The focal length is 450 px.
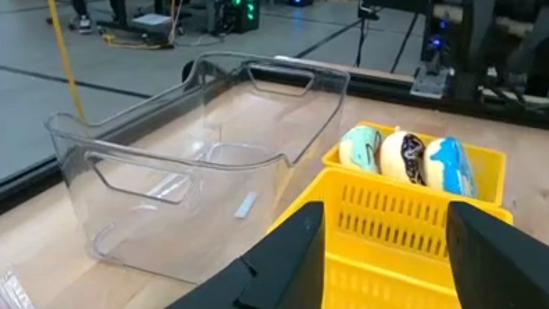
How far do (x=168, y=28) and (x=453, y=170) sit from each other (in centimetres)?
365.8

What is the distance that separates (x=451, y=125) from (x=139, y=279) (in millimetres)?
475

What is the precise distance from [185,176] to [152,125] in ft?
0.98

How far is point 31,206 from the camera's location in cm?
43.5

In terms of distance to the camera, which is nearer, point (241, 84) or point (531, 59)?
point (531, 59)

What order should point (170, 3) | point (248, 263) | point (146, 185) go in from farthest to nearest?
point (170, 3) > point (146, 185) > point (248, 263)

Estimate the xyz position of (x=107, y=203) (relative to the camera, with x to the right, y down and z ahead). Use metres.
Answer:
(-0.113, 0.034, 0.331)

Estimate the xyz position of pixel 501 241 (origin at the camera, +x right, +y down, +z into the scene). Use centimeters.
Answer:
(4.1, 1.6, 7.7)

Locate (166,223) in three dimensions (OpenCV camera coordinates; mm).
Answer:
(-71, 46, 320)

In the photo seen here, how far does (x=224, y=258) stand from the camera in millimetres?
323

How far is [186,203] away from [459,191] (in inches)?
8.43

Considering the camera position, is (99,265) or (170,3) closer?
(99,265)

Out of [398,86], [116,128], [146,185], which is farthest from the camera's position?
[398,86]

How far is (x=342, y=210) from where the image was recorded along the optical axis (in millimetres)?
381

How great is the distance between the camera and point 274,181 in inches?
11.86

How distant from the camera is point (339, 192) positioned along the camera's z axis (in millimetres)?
376

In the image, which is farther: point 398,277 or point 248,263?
point 398,277

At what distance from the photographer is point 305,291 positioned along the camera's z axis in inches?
3.12

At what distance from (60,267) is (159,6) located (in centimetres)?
390.6

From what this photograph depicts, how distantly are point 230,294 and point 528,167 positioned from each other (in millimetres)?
545

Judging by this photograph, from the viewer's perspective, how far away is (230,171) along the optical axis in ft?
0.94

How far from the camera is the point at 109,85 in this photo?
2936 mm

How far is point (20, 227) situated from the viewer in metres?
0.41
